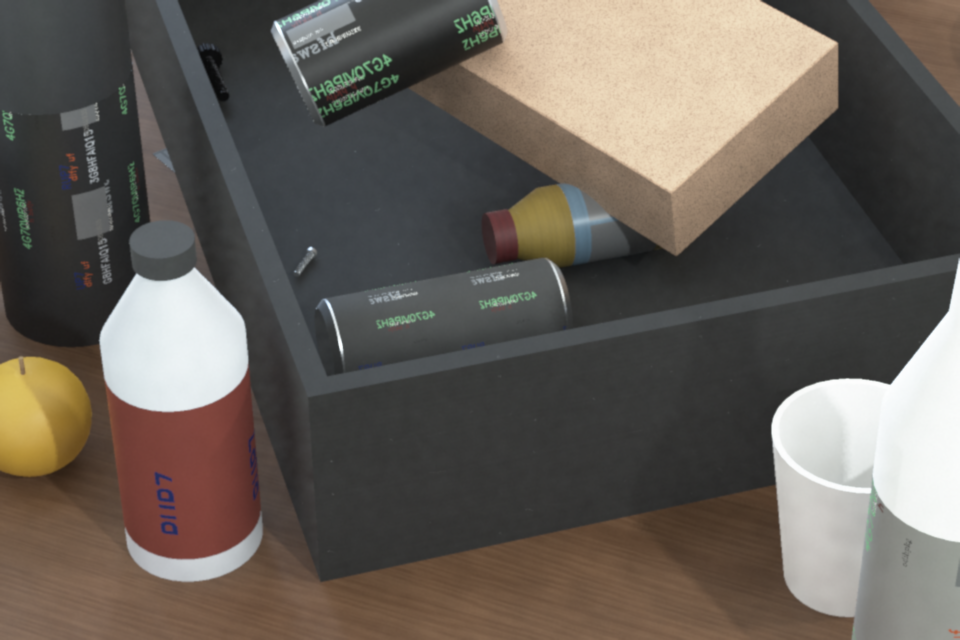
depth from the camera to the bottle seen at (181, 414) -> 3.6 ft
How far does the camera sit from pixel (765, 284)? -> 4.5 ft
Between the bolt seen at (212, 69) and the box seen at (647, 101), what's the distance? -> 1.1 ft
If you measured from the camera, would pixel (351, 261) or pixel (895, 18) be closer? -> pixel (351, 261)
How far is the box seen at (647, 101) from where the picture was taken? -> 4.3 ft
